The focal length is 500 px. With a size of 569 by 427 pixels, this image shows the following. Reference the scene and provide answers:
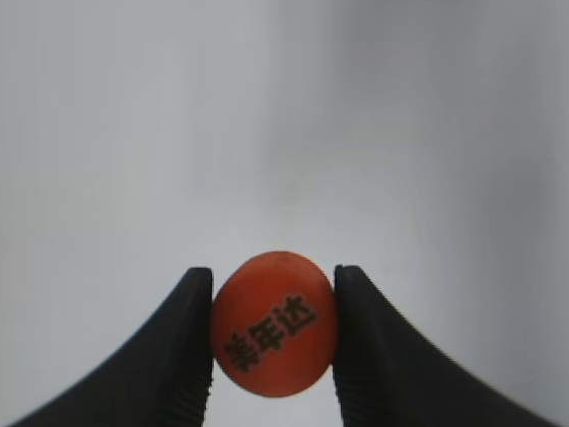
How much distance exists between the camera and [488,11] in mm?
189

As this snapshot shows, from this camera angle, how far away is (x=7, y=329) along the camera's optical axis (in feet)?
0.79

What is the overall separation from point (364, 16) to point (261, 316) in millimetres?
138

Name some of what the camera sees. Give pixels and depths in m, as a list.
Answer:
- small round orange cap (273, 324): 0.107 m

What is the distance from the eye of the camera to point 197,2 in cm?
20.3

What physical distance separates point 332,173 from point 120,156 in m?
0.09

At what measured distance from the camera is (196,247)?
0.721 ft

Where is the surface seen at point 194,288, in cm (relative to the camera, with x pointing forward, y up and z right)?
(10.4, -1.6, -1.9)

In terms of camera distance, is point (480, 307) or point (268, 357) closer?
point (268, 357)

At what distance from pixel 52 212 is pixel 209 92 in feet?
0.30

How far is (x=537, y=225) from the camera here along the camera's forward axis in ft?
0.65

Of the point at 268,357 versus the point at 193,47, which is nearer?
the point at 268,357

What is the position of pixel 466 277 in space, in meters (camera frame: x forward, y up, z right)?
(0.206, -0.026, 0.074)

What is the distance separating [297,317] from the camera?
0.349 ft

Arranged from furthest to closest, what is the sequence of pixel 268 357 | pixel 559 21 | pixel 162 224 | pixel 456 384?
pixel 162 224 > pixel 559 21 > pixel 268 357 > pixel 456 384

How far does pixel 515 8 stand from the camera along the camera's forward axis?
18.8 centimetres

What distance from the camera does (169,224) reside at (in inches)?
8.65

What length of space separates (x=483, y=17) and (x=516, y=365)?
5.50 inches
